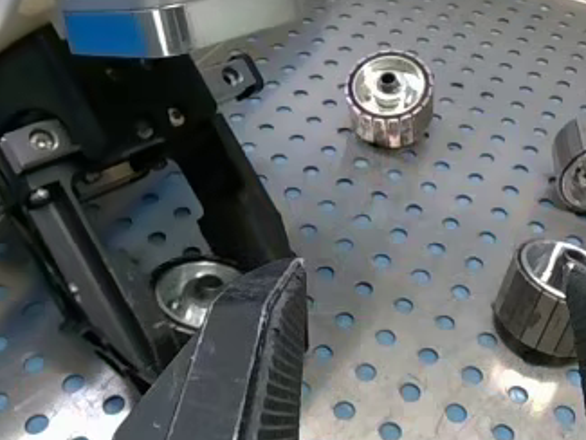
- the point at <73, 112> depth estimate: 18 centimeters
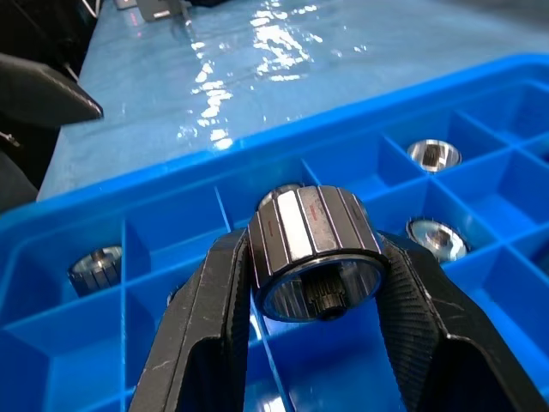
- the metal roller @ <316, 248> depth estimate: 7 centimeters
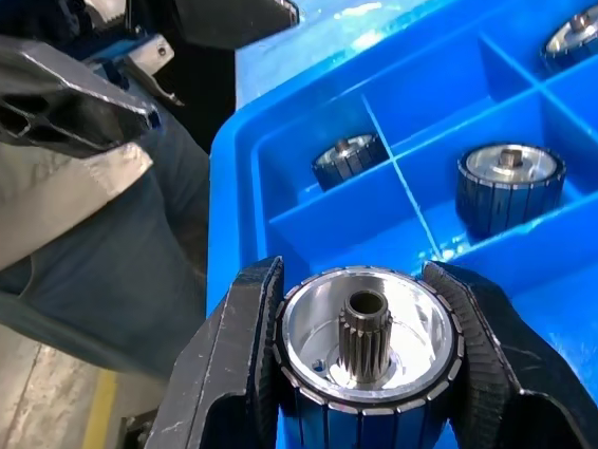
- the roller @ <368, 374> depth estimate: 7 centimeters
